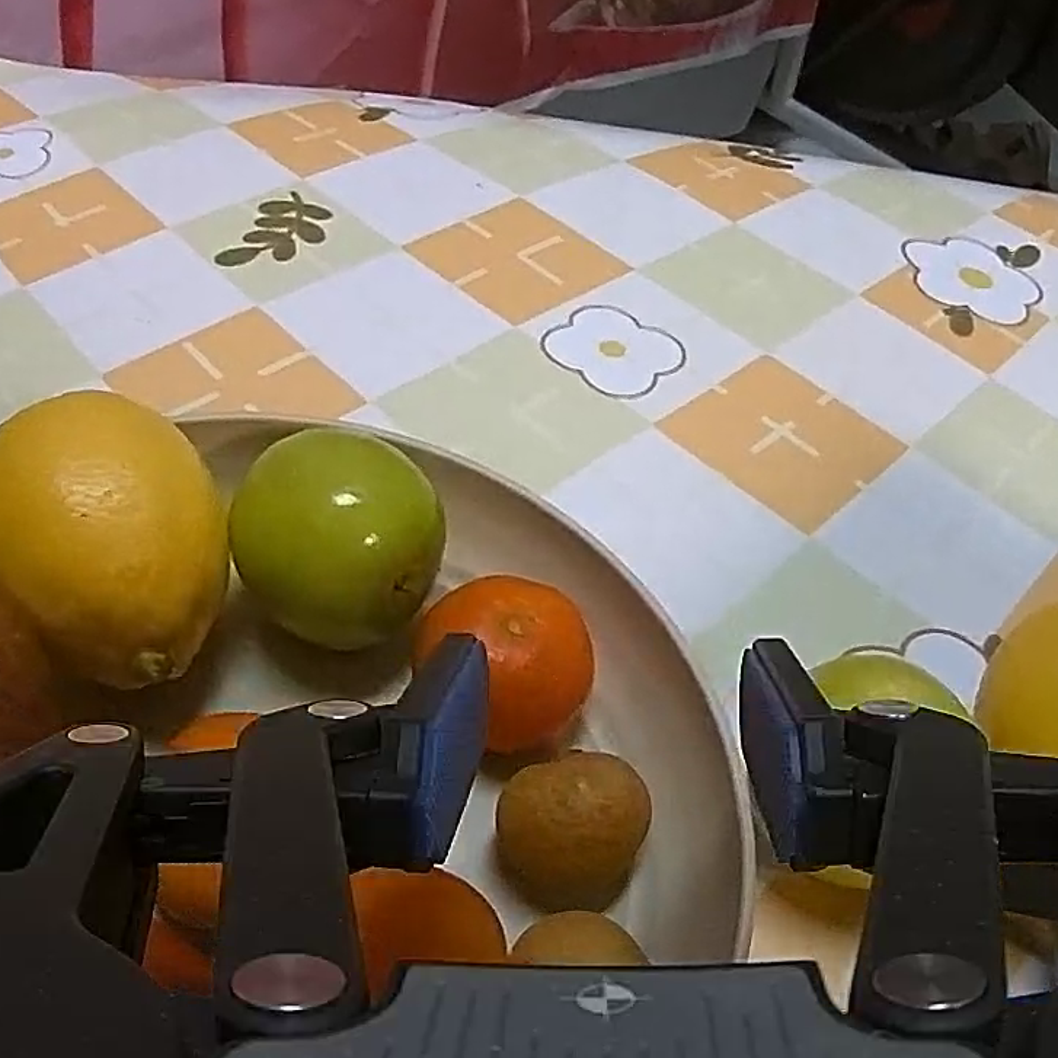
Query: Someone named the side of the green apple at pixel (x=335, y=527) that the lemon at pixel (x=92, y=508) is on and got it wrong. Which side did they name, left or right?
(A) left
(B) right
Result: B
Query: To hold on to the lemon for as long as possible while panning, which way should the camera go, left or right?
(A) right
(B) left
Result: B
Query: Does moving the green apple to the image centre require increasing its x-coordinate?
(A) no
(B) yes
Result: B
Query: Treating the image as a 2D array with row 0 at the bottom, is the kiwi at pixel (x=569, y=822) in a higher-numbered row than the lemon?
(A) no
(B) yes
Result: A
